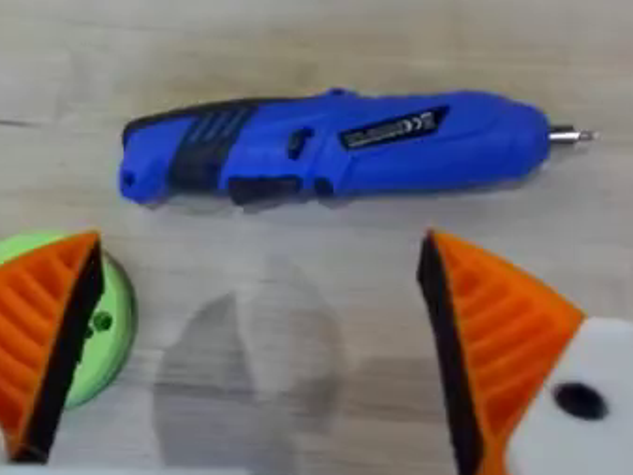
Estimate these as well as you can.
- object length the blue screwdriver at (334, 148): 22 cm
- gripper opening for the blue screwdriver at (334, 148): 5 cm
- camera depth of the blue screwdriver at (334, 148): 32 cm
